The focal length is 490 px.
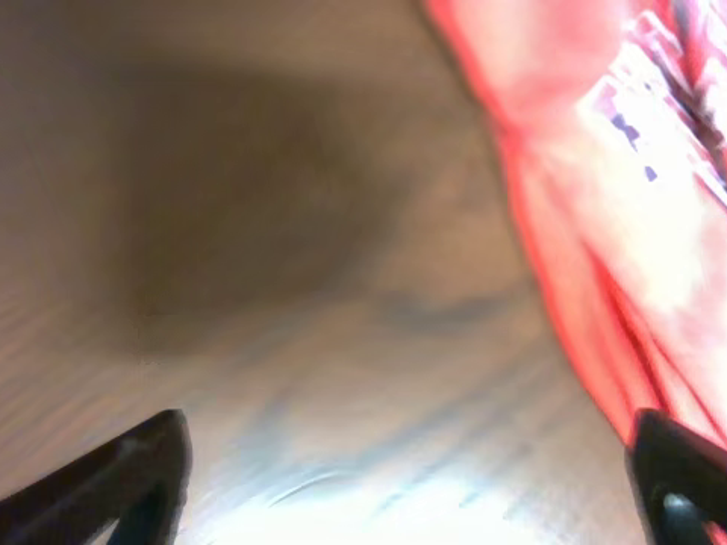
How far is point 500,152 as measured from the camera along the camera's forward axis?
0.19 metres

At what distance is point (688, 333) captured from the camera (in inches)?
7.70

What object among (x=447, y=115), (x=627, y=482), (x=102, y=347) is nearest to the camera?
(x=627, y=482)

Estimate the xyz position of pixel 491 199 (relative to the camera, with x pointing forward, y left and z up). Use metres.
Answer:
(0.191, -0.051, 0.029)

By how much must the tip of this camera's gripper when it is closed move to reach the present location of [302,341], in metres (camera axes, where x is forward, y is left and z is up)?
(0.083, 0.029, 0.010)

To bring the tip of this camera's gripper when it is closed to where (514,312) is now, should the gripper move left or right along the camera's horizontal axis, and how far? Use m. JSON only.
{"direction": "right", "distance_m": 0.051}

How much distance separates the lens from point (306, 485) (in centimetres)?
17.4

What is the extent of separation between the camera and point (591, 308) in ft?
0.63

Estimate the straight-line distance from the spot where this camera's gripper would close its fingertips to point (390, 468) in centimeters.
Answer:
9.2

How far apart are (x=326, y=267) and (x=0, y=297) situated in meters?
0.10

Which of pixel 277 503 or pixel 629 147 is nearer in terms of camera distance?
pixel 277 503

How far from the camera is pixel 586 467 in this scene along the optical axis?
0.19 meters

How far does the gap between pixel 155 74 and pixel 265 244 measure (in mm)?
70

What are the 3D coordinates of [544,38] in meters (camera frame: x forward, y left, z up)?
(0.196, -0.075, 0.097)

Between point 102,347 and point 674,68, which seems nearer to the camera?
point 102,347

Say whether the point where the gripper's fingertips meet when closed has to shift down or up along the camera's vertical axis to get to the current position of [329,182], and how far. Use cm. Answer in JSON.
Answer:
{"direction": "up", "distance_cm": 6.8}

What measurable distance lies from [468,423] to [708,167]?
15.3 centimetres

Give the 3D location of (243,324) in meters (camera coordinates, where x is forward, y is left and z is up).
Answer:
(0.175, 0.041, -0.018)

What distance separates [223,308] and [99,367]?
0.04 m

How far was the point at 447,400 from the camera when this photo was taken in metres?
0.18

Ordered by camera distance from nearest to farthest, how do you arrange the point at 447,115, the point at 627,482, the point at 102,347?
the point at 627,482 → the point at 102,347 → the point at 447,115

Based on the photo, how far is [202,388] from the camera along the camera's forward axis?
0.17 m

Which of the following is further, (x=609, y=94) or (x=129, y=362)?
(x=609, y=94)

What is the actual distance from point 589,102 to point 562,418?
130mm

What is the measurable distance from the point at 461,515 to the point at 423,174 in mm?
129

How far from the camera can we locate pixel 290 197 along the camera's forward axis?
0.18 metres

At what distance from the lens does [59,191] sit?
0.557 feet
